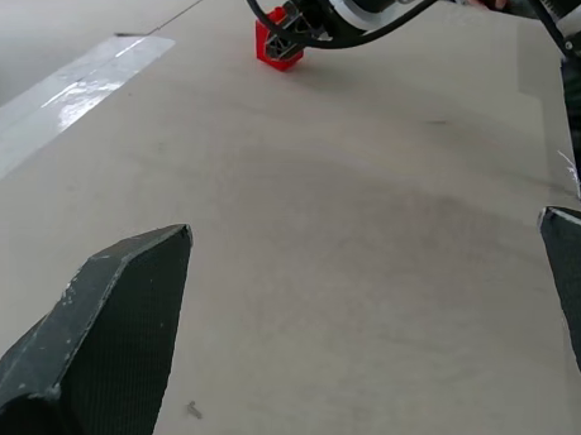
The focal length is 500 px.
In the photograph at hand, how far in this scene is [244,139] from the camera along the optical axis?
349mm

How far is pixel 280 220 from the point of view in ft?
0.949

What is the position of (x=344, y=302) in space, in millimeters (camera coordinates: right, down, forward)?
(27, 42, 248)

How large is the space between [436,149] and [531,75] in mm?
184

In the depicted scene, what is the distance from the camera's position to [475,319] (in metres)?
0.244

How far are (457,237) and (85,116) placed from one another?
10.35 inches

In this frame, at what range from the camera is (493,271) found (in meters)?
0.269

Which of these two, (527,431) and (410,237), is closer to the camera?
(527,431)

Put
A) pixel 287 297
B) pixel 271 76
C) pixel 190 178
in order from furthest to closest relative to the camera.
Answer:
pixel 271 76 → pixel 190 178 → pixel 287 297

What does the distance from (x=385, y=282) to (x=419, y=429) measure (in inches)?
3.08

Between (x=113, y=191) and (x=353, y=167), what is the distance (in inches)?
5.97

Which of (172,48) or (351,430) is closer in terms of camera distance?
(351,430)

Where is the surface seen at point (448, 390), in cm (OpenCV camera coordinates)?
(6.9, 7.6, 21.5)

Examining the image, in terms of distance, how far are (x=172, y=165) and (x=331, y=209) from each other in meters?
0.105

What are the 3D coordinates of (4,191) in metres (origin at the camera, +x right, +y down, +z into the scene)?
(-0.163, -0.015, 0.294)

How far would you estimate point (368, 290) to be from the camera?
0.255 metres

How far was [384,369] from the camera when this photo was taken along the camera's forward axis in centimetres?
22.1

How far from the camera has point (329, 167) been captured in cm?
33.3

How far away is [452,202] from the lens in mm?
311

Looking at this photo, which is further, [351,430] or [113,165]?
[113,165]

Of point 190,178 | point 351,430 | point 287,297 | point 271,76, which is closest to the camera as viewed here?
point 351,430

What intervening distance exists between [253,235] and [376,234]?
2.75 inches

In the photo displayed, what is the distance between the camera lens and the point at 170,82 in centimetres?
40.0
